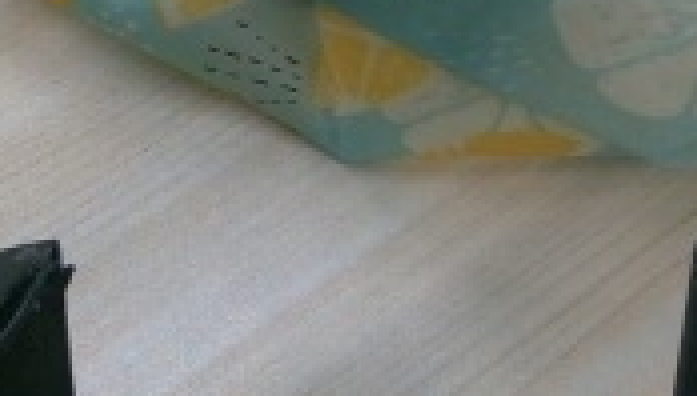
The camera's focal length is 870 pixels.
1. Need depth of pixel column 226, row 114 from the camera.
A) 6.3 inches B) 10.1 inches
A
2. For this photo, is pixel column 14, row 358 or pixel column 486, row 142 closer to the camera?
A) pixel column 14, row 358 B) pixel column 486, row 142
A
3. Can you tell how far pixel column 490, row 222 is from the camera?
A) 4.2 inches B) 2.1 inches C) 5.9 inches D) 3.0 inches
C
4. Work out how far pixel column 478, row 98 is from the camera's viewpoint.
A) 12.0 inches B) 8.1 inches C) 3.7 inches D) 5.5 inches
D
